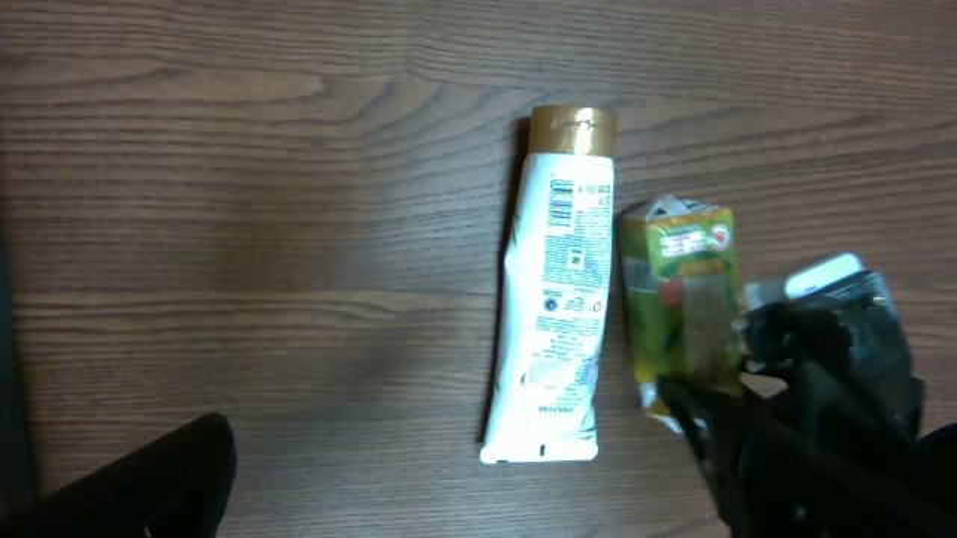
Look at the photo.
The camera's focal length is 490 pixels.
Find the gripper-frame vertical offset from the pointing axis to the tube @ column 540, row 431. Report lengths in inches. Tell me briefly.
Shift 5.5 in down.
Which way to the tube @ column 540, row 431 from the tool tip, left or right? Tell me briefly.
Easy: right.
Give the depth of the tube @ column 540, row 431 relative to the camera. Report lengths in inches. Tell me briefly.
I'd estimate 11.3 in.
